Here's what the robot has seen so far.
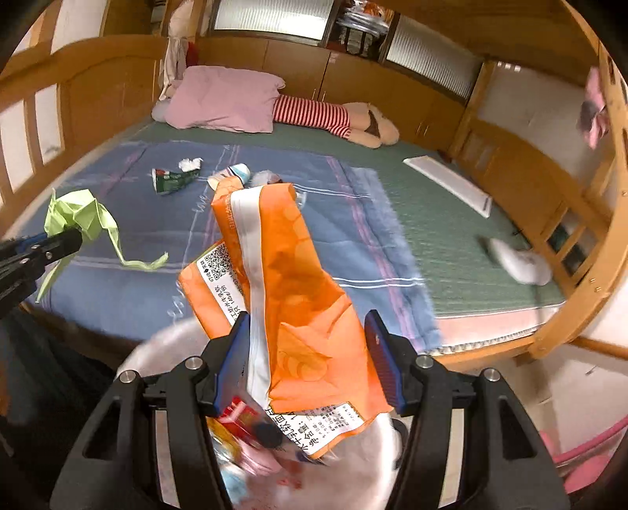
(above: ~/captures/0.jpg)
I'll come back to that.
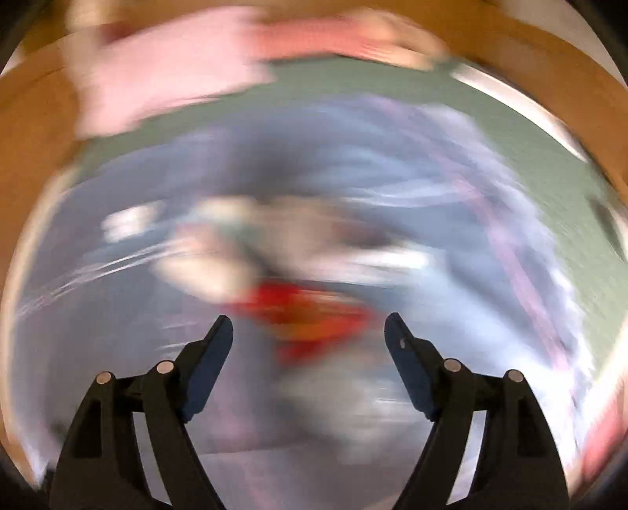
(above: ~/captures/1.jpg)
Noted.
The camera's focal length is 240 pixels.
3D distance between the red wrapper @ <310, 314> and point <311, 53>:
76.4 centimeters
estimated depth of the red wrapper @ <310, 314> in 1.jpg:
20.1 centimeters
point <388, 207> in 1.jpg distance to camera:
25.6 centimeters
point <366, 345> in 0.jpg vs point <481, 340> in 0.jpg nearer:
point <366, 345> in 0.jpg
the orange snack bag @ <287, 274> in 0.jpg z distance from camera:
10.1 centimeters
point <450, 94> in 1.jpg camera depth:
45.3 centimeters
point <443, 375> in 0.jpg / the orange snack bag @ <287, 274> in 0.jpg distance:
7.2 centimeters
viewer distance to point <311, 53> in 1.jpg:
55.6 centimeters
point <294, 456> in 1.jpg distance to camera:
14.1 centimeters
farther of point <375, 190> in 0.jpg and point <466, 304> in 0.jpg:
point <375, 190> in 0.jpg
